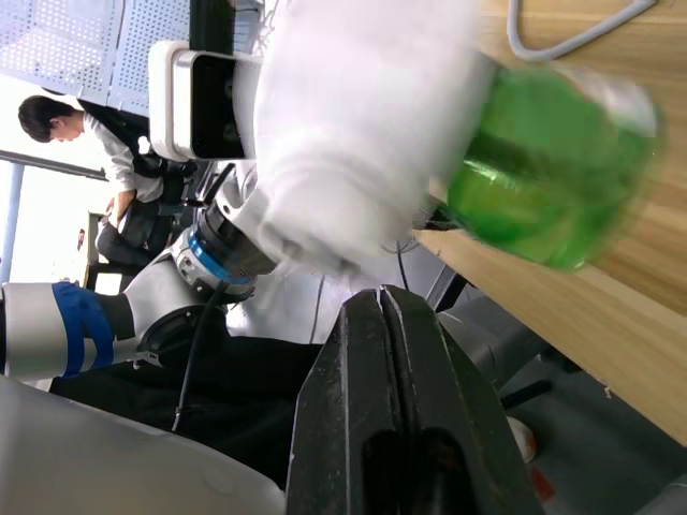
(1) is the spot at (111, 329) more distant from the lens than the spot at (683, 98)
Write 1 for yes and 0 for no.
Solution: 1
(2) is the spot at (231, 107) more distant from the lens than the spot at (148, 32)
Write 1 for yes and 0 for no.
Solution: 0
(3) is the spot at (633, 74) more distant from the lens than the spot at (167, 253)
Write 1 for yes and 0 for no.
Solution: 0
(4) Find the depth of the spot at (89, 292).
Solution: 29.8 centimetres
